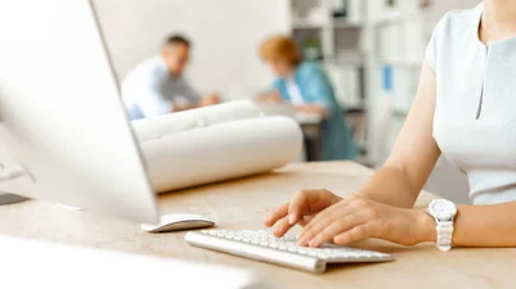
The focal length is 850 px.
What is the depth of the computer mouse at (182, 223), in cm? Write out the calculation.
Edges: (141, 227), (212, 220)
Real size ≈ 10.7 cm
Apparent size = √((212 - 141)² + (227 - 220)²) = 71 px
Depth = focal length × real size / apparent size = 850 × 10.7 / 71 = 128.1 cm
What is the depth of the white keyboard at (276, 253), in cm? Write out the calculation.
Edges: (190, 231), (367, 262)
Real size ≈ 22.5 cm
Apparent size = √((367 - 190)² + (262 - 231)²) = 180 px
Depth = focal length × real size / apparent size = 850 × 22.5 / 180 = 106.2 cm
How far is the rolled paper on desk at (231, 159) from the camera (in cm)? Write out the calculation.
Edges: (146, 168), (302, 137)
Real size ≈ 33.3 cm
Apparent size = √((302 - 146)² + (168 - 137)²) = 159 px
Depth = focal length × real size / apparent size = 850 × 33.3 / 159 = 178.0 cm
